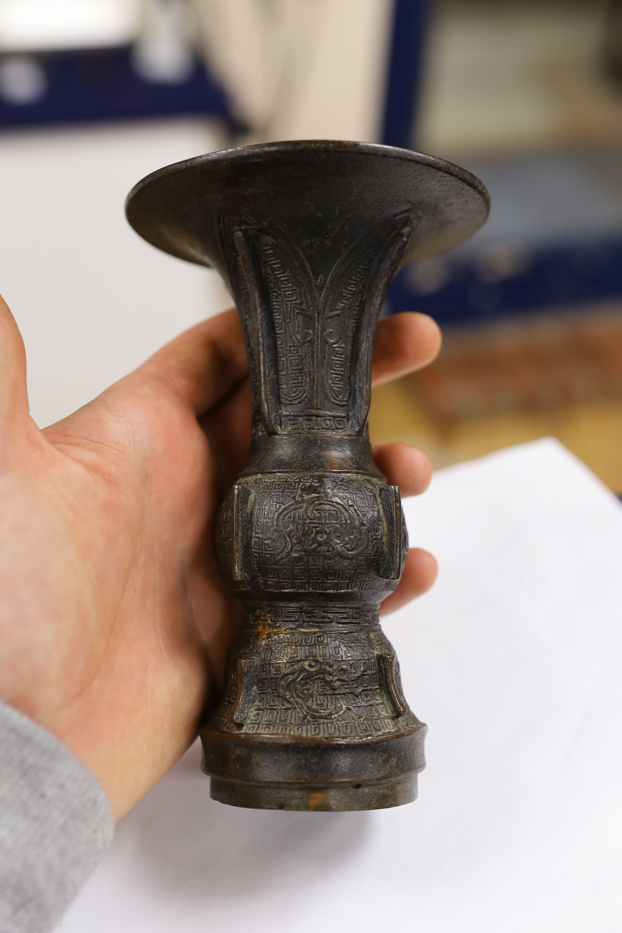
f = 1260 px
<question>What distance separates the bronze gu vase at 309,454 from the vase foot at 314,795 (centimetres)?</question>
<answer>around 8.7 centimeters</answer>
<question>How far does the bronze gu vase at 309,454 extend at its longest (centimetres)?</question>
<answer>around 17.0 centimeters</answer>
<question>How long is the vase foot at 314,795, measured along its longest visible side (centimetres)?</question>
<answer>around 5.0 centimeters</answer>
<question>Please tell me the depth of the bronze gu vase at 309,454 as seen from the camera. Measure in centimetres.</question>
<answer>around 33.2 centimeters</answer>
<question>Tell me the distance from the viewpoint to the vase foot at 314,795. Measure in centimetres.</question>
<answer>around 30.4 centimeters</answer>
